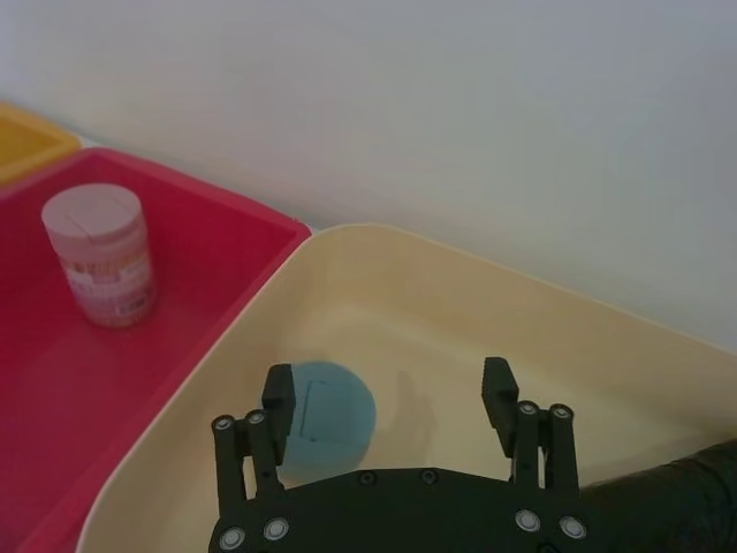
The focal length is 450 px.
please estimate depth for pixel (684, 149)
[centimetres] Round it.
Depth: 27 cm.
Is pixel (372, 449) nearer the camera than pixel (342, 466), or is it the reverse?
Should be pixel (342, 466).
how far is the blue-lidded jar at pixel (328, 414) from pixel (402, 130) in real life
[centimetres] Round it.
Roughly 21 cm.
